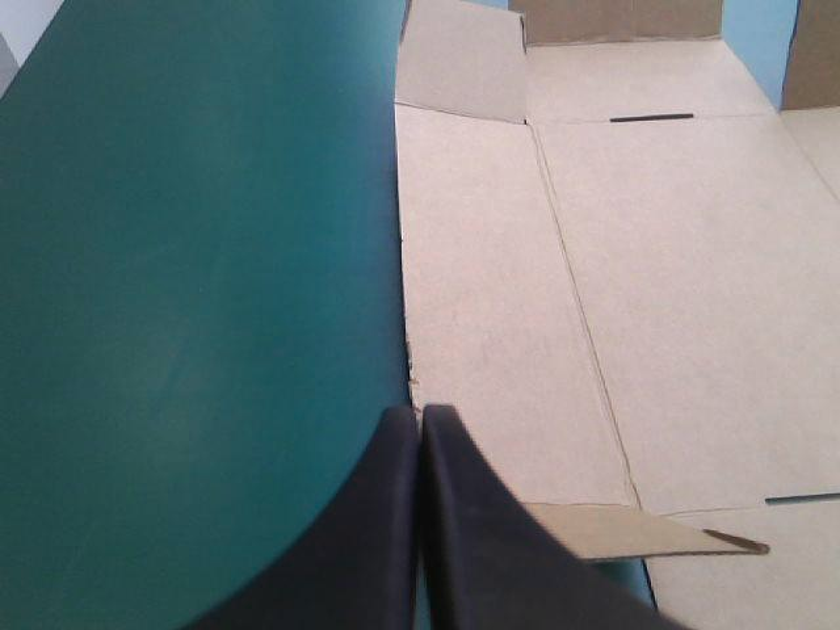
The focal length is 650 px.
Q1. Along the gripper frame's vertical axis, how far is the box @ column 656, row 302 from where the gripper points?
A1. down: 0.07 meters

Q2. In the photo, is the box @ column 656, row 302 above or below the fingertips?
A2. above

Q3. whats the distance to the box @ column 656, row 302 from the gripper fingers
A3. 0.28 meters

